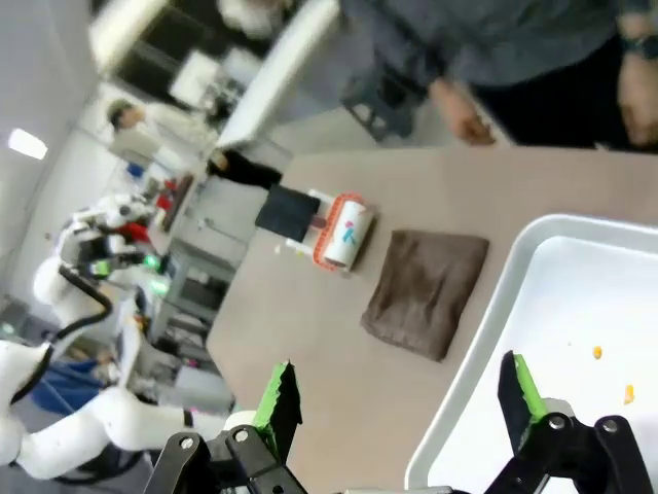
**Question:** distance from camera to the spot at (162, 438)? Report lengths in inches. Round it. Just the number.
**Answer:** 28

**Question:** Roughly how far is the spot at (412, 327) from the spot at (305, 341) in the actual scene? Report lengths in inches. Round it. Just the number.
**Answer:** 10

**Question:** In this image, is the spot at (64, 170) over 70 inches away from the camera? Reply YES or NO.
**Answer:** YES.

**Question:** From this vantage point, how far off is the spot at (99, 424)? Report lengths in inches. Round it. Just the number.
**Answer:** 26

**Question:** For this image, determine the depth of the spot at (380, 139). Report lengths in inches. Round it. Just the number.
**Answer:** 92

